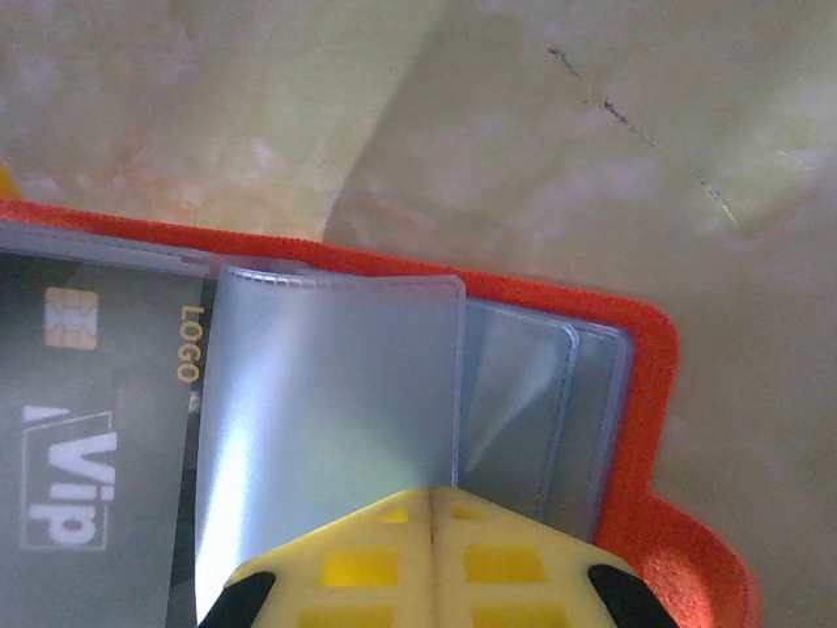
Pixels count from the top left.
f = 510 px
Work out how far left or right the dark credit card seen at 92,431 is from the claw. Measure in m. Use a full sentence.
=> The TCP must translate sideways to align with the dark credit card seen at 92,431, by 0.066 m left.
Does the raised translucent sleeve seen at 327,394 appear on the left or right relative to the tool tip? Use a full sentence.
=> Measured against the claw, the raised translucent sleeve seen at 327,394 lies left.
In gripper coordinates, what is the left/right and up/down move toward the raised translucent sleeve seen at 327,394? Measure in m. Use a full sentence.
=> In the gripper's frame, pointing the fingers straight at the raised translucent sleeve seen at 327,394 calls for a shift of 0.019 m left and 0.020 m up.
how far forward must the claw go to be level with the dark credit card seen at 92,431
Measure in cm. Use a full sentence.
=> Projected onto the approach axis, the distance from the fingertips to the dark credit card seen at 92,431 comes to 1.1 cm.
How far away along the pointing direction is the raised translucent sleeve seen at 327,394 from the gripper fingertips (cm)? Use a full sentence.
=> Ignoring sideways offset, the raised translucent sleeve seen at 327,394 is ahead of the fingertips along the gripper's pointing direction by 0.9 cm.
